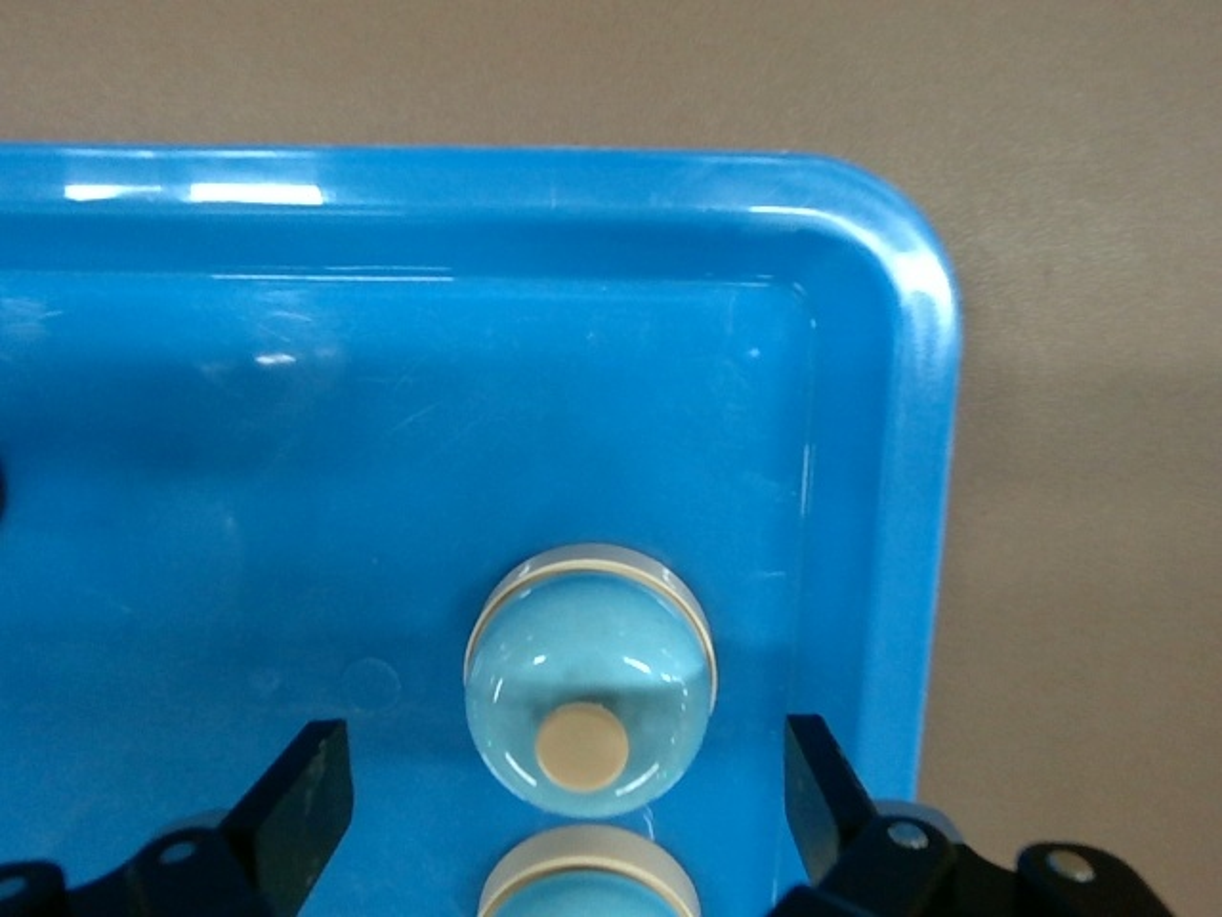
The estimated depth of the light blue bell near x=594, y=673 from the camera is 6in.
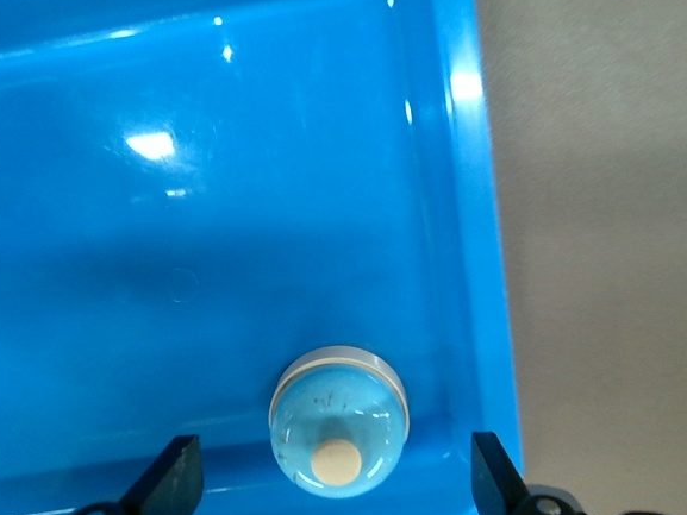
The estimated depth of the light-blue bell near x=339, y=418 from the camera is 7in.
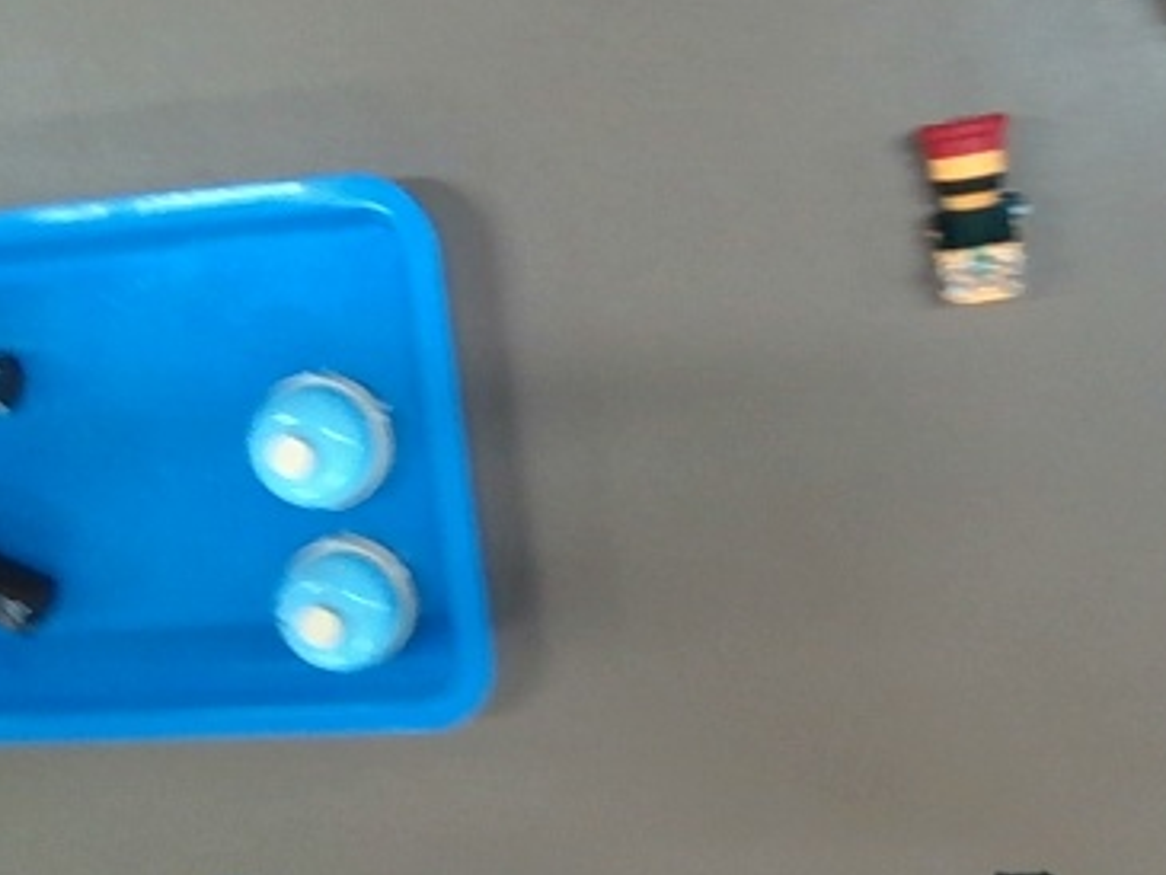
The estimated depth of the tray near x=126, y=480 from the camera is 24in.
